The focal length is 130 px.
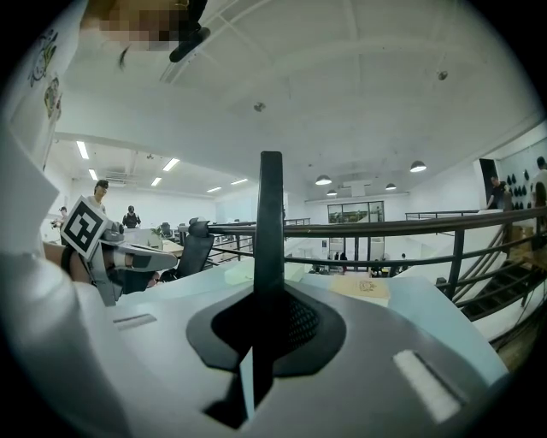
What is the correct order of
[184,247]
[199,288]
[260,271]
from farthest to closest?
1. [184,247]
2. [199,288]
3. [260,271]

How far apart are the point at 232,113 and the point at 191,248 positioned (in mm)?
2492

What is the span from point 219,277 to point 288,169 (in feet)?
14.40

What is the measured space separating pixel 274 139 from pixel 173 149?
2.47 m

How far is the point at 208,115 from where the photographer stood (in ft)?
5.72

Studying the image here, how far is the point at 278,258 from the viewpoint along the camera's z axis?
0.08 m

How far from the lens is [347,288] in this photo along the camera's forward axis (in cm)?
38.8

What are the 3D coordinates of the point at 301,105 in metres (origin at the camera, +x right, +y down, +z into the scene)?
(0.601, -2.325, 2.148)

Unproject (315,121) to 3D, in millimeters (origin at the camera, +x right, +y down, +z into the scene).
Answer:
(1042, -2296, 2592)

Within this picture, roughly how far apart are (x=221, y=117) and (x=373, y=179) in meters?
6.12

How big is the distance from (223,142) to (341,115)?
2.75m

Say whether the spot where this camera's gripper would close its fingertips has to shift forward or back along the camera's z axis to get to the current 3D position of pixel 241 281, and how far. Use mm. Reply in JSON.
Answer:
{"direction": "forward", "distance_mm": 416}

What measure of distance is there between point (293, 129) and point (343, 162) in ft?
8.15

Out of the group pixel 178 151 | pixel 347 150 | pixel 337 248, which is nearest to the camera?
pixel 178 151

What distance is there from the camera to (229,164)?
260.3 centimetres

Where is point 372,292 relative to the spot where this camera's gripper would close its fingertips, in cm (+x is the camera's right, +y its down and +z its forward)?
(33.8, 19.7, 22.2)

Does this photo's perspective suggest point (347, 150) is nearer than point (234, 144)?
No

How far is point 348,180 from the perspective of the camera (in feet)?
16.92

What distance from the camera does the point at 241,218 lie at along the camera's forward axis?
585.1 centimetres

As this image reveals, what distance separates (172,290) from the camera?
462 mm

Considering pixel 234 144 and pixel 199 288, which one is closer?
pixel 199 288

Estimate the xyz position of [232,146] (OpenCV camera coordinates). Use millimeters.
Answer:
(-831, -1495, 2457)

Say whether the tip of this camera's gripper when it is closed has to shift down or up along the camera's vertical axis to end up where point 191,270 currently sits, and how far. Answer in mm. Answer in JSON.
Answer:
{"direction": "down", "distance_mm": 434}

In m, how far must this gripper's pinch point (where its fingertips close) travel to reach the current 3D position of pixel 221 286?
0.56

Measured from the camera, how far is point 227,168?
2602 millimetres

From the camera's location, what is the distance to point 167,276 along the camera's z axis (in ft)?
3.22
